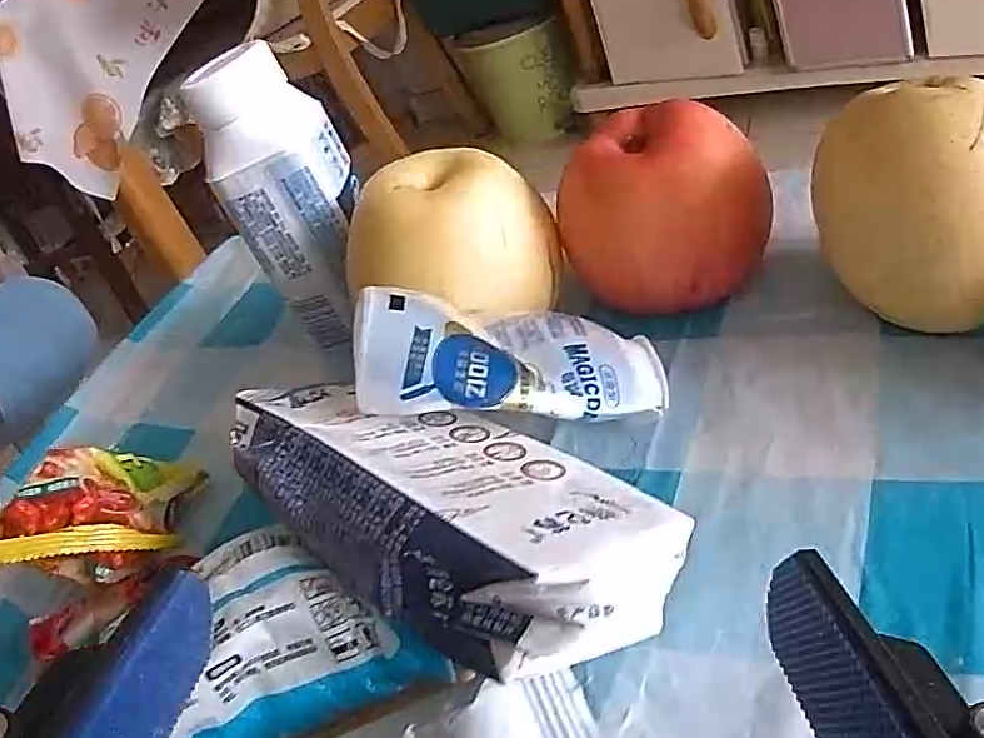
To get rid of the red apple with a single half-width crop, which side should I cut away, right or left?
right
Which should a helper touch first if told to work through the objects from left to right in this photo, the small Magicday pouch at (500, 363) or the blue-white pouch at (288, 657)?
the blue-white pouch
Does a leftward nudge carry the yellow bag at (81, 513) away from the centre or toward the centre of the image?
away from the centre
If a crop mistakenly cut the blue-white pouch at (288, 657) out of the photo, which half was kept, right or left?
right
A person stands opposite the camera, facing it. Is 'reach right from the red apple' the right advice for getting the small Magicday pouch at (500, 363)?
yes
